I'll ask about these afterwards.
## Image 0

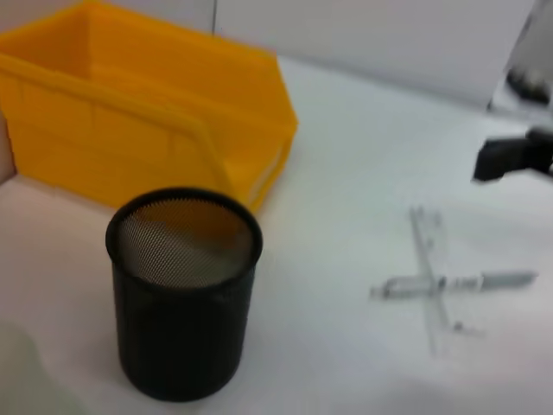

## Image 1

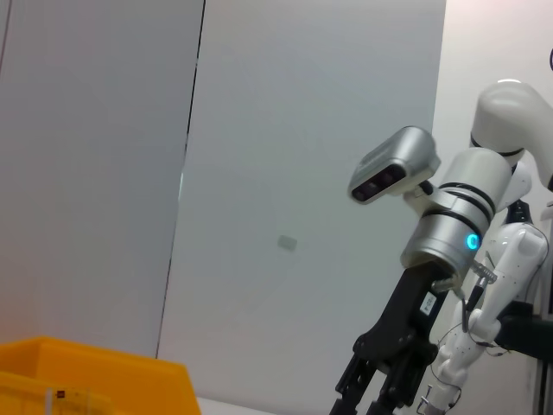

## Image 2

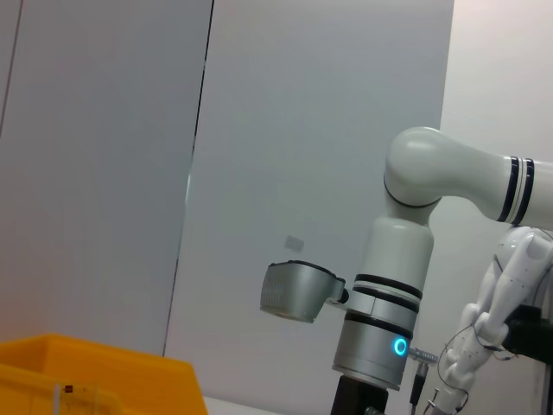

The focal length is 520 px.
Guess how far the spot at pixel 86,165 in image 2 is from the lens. Depth: 64.9 centimetres.
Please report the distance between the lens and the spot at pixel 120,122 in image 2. It's about 70.3 centimetres away.
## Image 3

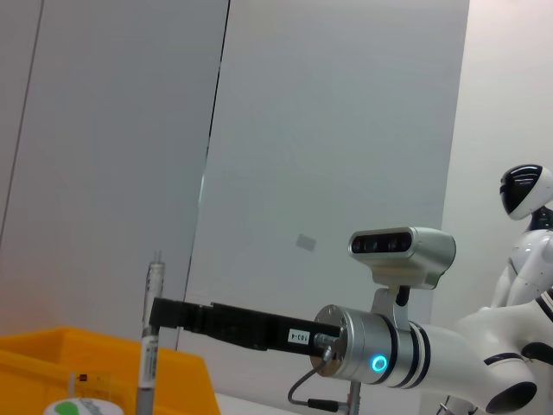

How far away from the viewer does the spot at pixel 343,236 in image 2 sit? Depth: 83.0 centimetres.
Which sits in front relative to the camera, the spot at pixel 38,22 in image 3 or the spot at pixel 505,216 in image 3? The spot at pixel 38,22 in image 3 sits closer.
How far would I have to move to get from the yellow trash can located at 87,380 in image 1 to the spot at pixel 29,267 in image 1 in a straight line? Just about 14.0 centimetres.
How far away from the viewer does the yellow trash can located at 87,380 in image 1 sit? It's roughly 57.8 centimetres from the lens.
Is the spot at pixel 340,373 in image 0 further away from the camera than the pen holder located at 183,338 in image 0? Yes.
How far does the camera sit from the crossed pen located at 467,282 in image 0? The camera is 42.4 centimetres from the crossed pen located at 467,282 in image 0.
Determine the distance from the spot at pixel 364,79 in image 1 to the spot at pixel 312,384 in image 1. The distance is about 48.4 centimetres.
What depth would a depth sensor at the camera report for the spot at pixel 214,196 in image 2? Its depth is about 88.6 centimetres.
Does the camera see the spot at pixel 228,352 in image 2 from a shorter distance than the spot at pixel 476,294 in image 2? Yes.
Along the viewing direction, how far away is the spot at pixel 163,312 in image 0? 26.5 centimetres.
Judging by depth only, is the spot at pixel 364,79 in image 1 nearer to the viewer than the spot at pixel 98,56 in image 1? No.
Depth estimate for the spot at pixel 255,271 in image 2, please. It's 86.1 centimetres away.
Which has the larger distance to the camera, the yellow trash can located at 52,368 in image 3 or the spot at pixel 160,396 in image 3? The spot at pixel 160,396 in image 3 sits farther back.
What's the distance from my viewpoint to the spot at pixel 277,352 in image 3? Approximately 85.2 centimetres.
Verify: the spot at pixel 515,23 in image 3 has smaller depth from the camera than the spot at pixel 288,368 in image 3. No.
